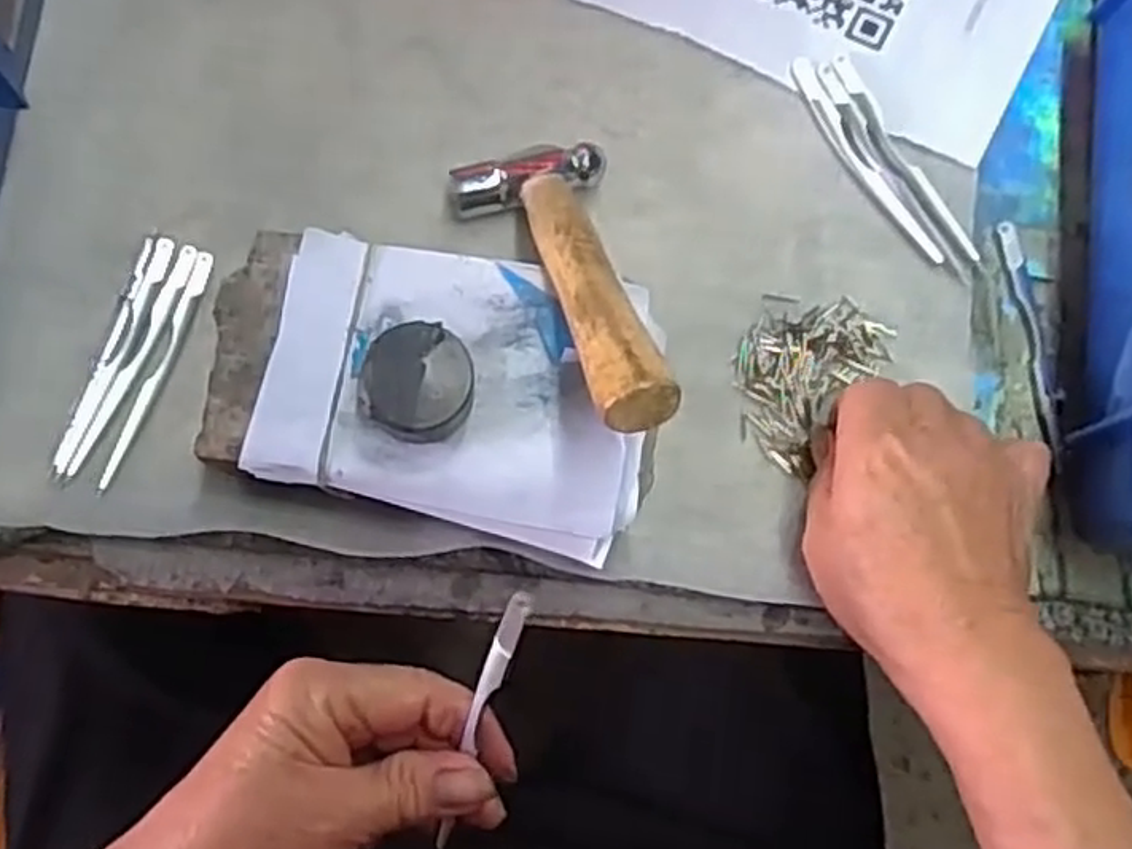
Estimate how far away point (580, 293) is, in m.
0.34
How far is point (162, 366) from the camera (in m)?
0.40
